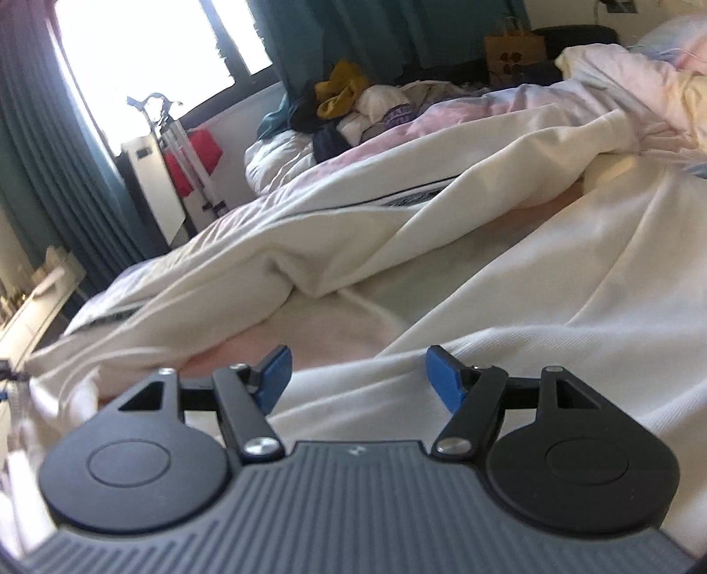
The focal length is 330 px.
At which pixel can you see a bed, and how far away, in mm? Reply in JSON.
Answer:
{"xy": [464, 105], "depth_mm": 470}

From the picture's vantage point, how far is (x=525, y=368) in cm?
15.4

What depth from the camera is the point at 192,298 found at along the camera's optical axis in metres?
0.279

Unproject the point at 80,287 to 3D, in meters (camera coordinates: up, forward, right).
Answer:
(-0.061, 1.272, -1.483)

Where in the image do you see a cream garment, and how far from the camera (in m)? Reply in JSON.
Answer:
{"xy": [552, 274], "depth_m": 0.181}

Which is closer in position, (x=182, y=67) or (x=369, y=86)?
(x=369, y=86)

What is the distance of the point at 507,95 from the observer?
1.502 ft

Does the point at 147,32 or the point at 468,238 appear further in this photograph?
the point at 147,32

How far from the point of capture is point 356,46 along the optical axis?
1.209m

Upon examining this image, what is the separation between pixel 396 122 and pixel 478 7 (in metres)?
1.057

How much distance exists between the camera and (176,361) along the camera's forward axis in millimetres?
265

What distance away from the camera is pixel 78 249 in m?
1.273

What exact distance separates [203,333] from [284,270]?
0.100 m

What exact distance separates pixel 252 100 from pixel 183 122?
364mm

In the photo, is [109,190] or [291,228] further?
[109,190]

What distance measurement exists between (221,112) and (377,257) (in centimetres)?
143.4

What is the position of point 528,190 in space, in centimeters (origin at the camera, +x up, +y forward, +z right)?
(6.8, 23.1, 13.5)

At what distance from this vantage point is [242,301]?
289 millimetres

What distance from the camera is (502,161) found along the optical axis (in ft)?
0.745
